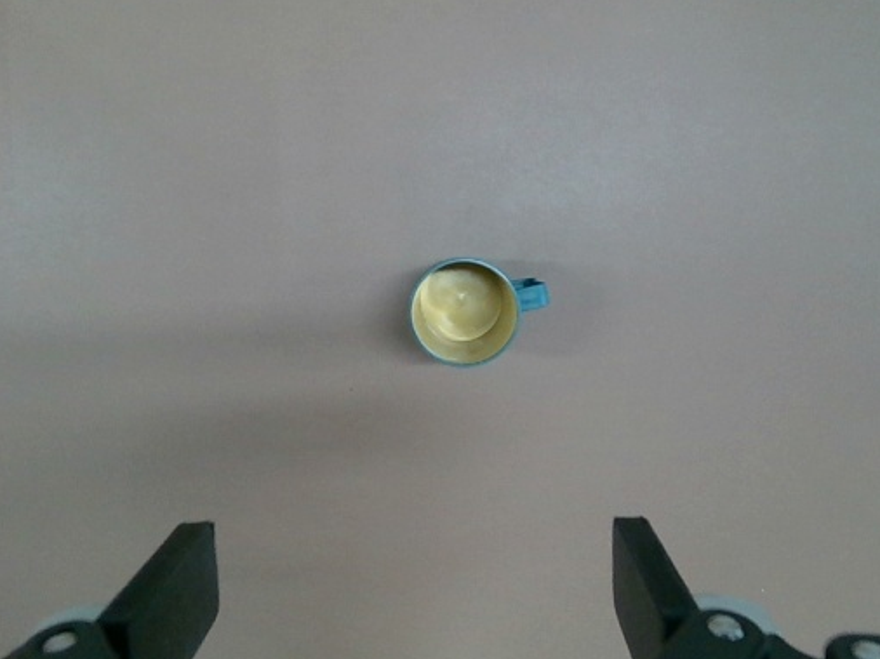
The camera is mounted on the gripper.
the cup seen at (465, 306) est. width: 3.6 in
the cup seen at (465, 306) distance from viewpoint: 23.2 in
